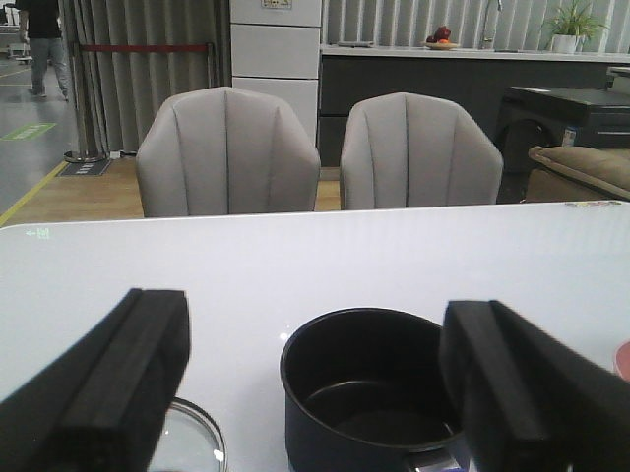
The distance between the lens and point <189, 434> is 44 cm.
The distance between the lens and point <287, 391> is 37 cm.
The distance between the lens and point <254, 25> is 306 cm.
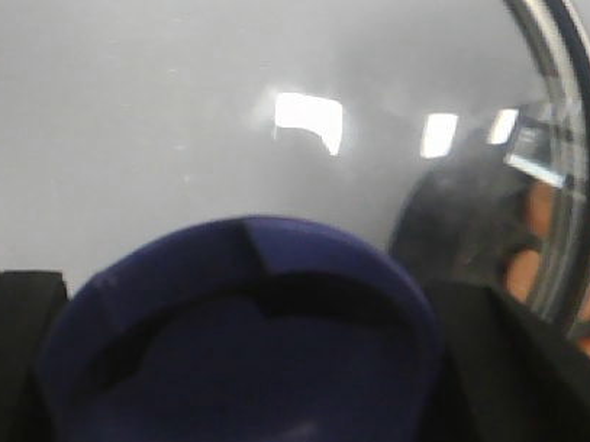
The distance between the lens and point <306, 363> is 9 cm.
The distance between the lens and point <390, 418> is 10 cm.
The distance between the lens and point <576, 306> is 17 cm.
